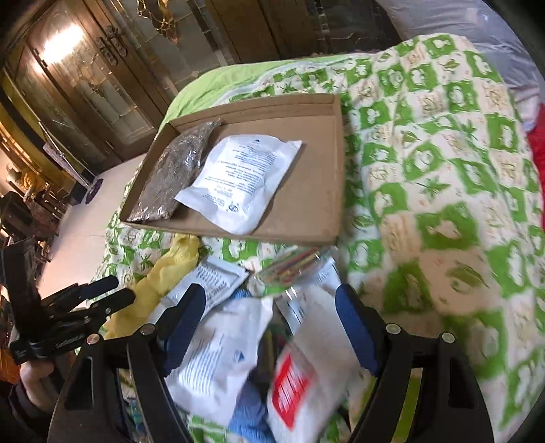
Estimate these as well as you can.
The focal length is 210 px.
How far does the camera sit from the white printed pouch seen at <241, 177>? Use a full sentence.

The white printed pouch seen at <241, 177> sits 9.2 in from the camera.

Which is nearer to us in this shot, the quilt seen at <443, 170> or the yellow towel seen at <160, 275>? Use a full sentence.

In this photo, of the quilt seen at <443, 170> and the yellow towel seen at <160, 275>, the one closer to the camera is the quilt.

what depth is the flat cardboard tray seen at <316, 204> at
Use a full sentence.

The camera's distance to the flat cardboard tray seen at <316, 204> comes out to 8.5 in.

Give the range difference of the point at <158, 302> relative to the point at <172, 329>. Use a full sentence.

The point at <158, 302> sits deeper in the scene than the point at <172, 329>, by 5.0 in.

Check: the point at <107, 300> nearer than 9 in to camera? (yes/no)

Yes.

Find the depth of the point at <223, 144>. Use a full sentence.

The distance between the lens and the point at <223, 144> is 10.6 in.

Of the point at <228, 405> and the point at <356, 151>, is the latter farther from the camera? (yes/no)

Yes.

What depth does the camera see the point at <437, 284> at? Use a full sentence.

The camera's distance to the point at <437, 284> comes out to 3.6 in.

